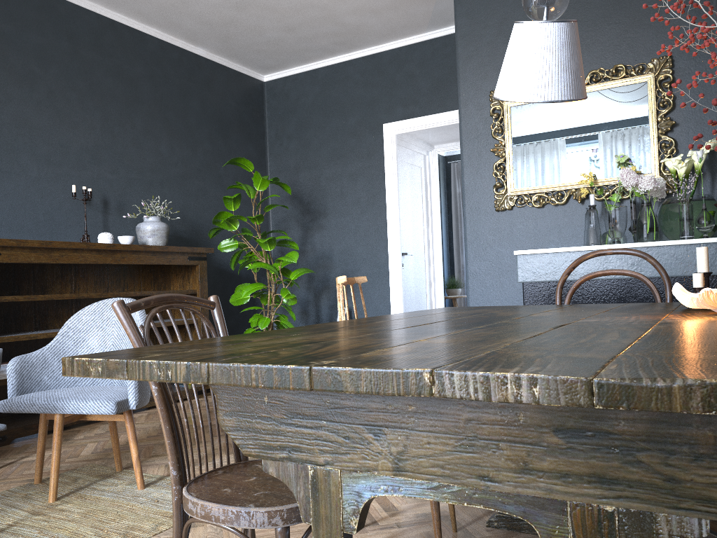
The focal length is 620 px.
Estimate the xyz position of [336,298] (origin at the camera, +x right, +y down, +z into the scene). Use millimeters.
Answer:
(-211, 190, 5946)

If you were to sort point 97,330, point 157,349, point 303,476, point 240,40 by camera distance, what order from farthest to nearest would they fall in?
point 240,40
point 97,330
point 157,349
point 303,476

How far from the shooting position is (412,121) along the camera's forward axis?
18.0 ft

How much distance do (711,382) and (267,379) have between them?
48 centimetres

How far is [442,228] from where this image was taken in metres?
10.3

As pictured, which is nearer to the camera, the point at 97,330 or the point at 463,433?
the point at 463,433

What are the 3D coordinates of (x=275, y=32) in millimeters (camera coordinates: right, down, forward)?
(-705, -2092, 5276)

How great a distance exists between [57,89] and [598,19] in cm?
359

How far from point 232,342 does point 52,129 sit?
3856mm

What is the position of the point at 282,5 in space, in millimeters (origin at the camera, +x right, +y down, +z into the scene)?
(-586, -2104, 4787)

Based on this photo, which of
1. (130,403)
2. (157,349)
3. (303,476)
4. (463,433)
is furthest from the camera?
(130,403)

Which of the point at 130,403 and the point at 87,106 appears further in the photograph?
the point at 87,106

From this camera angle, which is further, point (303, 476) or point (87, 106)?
point (87, 106)

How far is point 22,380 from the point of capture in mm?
2714

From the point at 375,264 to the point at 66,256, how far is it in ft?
8.89

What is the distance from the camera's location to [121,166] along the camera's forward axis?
15.7 feet

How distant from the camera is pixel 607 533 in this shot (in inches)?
29.3

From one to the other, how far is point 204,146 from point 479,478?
205 inches

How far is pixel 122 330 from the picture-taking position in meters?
2.87

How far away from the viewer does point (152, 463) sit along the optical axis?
119 inches

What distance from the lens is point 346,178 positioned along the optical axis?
19.3ft

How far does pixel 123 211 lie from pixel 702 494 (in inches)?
185

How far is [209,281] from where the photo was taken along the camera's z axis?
5558 millimetres
